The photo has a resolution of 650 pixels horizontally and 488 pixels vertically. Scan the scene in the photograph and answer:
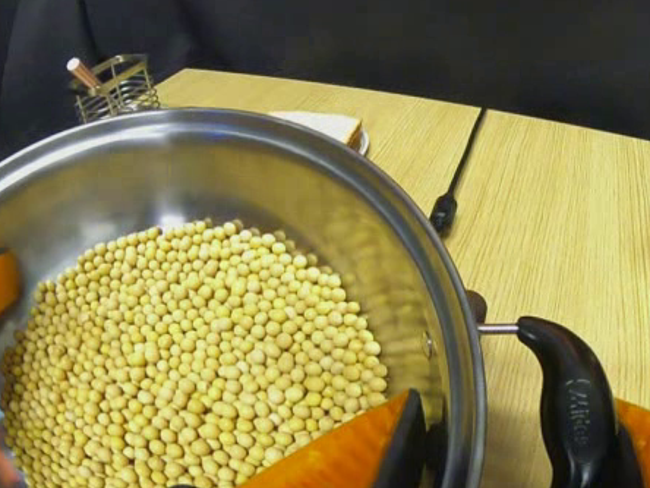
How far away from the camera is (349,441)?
124 mm

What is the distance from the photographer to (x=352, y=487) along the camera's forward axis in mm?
103

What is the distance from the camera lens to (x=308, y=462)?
0.379 feet

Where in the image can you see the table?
[614, 219]

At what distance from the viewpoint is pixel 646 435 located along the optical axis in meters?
0.098

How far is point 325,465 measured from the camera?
0.113 m

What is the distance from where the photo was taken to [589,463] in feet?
0.327
